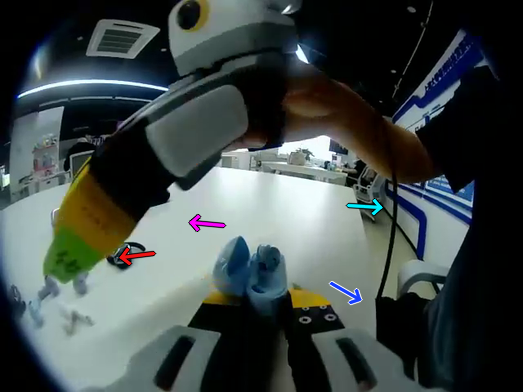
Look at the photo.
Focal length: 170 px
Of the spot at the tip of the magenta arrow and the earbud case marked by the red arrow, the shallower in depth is the earbud case marked by the red arrow.
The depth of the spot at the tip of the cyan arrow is 3377 millimeters.
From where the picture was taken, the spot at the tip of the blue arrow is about 115 millimeters away.
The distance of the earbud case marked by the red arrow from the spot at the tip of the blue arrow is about 220 millimeters.
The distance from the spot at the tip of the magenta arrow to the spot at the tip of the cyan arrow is 4198 millimeters.
